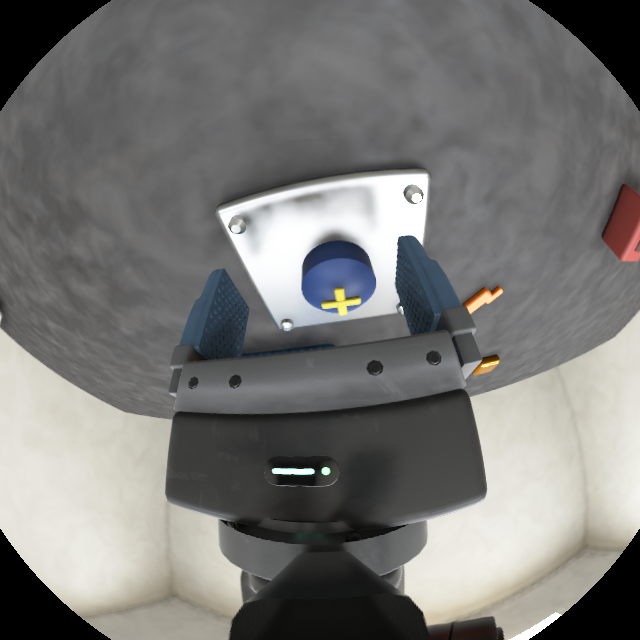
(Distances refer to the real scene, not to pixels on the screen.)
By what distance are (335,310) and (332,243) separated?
0.046 m

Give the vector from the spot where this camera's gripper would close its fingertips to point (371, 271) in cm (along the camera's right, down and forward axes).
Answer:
(3.7, -0.6, 1.5)

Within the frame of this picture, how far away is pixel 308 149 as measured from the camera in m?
0.107

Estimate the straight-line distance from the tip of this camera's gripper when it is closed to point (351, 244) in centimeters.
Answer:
4.0

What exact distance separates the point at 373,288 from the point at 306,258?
50 millimetres

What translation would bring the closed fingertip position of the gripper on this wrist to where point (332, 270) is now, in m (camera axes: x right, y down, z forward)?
(0.011, -0.005, 0.008)

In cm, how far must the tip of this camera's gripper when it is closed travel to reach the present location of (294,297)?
6.5

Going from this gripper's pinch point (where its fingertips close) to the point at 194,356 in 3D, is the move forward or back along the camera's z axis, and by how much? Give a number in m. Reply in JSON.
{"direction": "back", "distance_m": 0.040}

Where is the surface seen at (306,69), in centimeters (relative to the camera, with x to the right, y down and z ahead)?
(-0.7, -12.8, 6.7)

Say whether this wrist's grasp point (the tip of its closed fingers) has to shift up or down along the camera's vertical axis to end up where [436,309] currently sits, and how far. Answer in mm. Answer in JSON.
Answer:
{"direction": "down", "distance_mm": 22}

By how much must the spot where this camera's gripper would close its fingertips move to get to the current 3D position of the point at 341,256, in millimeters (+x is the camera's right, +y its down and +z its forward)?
(17, -13, 8)

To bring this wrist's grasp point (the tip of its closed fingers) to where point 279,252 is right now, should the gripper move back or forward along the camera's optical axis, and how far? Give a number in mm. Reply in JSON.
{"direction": "forward", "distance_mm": 25}

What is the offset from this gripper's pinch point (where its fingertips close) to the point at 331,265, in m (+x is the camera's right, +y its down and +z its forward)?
(0.011, -0.008, 0.008)

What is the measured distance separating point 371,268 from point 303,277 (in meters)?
0.045

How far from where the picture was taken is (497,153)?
0.308 feet

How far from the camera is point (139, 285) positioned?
0.180 meters

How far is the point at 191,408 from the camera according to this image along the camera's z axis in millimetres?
64

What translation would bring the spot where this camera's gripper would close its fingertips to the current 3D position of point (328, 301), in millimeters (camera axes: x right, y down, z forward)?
(9, 14, 18)

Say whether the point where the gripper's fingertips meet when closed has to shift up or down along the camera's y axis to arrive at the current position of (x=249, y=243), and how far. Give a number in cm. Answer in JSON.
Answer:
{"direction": "up", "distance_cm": 2.6}

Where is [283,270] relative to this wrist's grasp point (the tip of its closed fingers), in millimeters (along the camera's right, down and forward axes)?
(-24, -11, 38)
